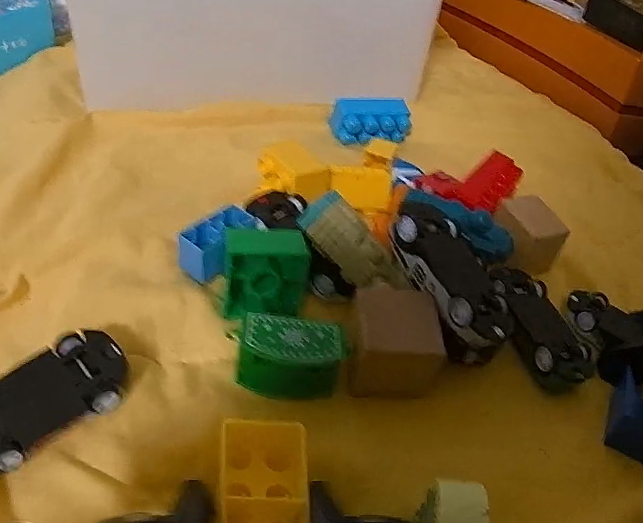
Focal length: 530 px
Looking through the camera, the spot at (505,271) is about 23.9 centimetres away.
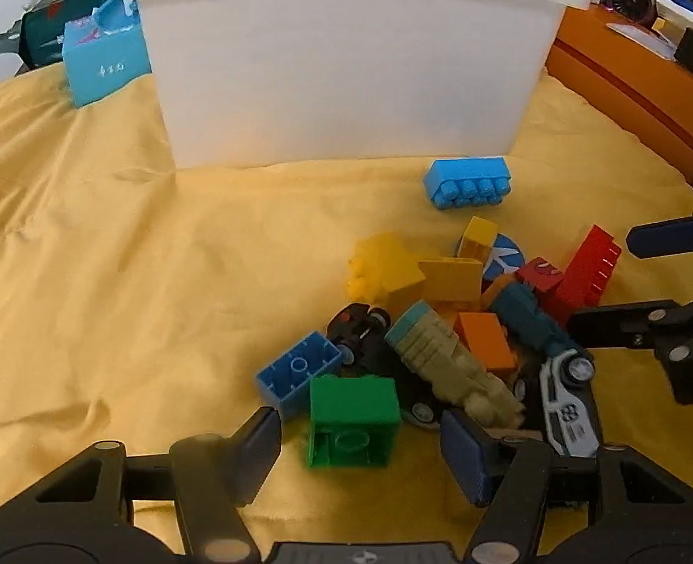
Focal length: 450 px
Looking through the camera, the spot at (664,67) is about 31.0 centimetres away.
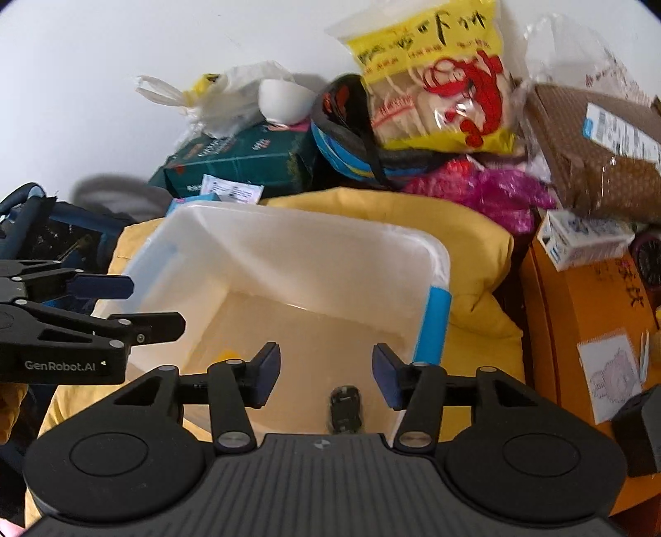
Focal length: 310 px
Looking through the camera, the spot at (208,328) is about 36.8 centimetres away.
